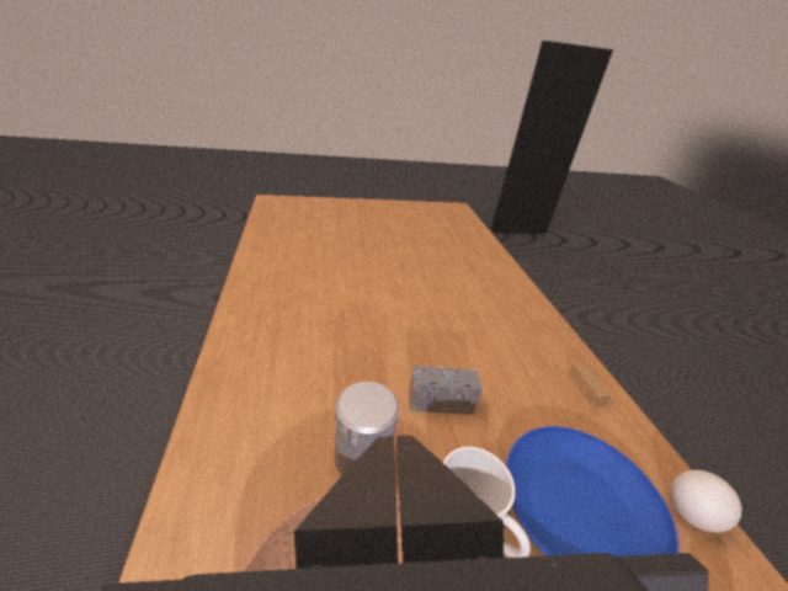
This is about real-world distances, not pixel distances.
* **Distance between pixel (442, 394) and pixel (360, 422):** 172 mm
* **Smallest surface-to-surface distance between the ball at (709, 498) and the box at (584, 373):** 135 mm
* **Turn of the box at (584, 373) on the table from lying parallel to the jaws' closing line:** 83 deg
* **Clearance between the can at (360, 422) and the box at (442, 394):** 66 mm
